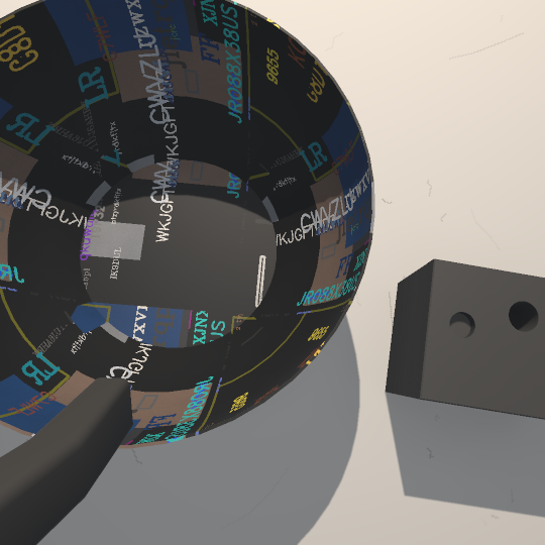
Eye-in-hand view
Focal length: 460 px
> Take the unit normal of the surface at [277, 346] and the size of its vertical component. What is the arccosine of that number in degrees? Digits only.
64
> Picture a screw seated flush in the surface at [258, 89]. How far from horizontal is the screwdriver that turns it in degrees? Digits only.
21
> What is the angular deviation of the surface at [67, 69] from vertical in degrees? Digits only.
15
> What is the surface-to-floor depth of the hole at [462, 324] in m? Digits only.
0.004
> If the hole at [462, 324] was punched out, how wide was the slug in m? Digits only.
0.011
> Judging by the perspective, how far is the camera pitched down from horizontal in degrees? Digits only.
78
